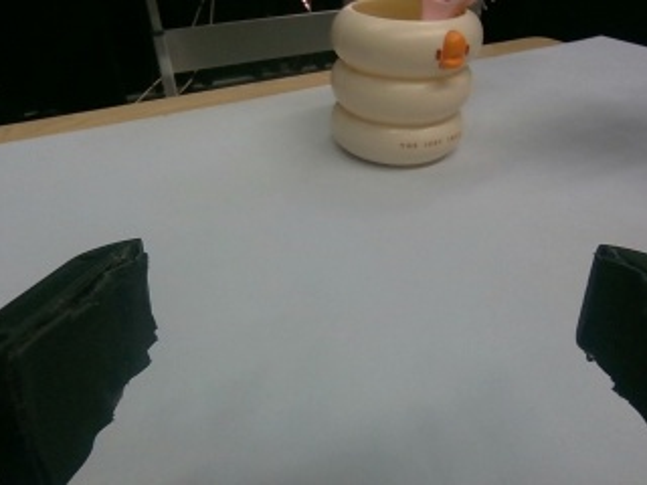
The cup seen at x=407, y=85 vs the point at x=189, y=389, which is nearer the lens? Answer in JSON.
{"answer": "point at x=189, y=389"}
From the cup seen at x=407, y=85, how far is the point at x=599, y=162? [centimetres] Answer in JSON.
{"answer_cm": 16.8}
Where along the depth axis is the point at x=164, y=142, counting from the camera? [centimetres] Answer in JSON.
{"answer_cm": 36.1}
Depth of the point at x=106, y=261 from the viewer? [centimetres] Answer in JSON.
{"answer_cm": 7.7}
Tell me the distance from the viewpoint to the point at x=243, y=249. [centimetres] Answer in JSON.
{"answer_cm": 25.4}
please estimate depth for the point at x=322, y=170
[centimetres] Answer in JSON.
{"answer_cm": 32.3}
